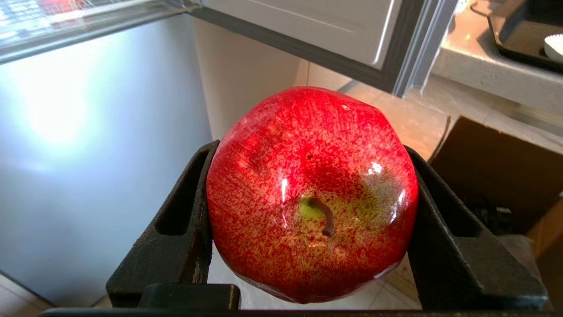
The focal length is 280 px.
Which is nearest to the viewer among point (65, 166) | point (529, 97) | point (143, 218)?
point (529, 97)

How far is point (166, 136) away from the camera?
2.549ft

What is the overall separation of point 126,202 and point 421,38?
793mm

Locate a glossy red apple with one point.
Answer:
(312, 194)

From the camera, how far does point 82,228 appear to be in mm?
718

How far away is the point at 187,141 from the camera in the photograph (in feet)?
2.77

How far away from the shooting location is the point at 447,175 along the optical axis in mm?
1087

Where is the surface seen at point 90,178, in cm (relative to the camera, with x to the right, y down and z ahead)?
(-45.8, 4.7, 67.0)

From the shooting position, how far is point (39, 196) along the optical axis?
60.0 centimetres

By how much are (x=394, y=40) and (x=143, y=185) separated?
0.73 meters

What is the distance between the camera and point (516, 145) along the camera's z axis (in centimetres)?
89.1

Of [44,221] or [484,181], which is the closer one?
[44,221]

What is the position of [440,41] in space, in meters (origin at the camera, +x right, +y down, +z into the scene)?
(0.185, -0.137, 0.326)

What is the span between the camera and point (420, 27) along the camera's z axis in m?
0.31

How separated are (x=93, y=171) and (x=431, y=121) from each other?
154.9cm

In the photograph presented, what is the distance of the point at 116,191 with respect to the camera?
0.74m

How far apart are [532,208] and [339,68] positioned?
100.1cm

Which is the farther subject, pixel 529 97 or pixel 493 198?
pixel 493 198
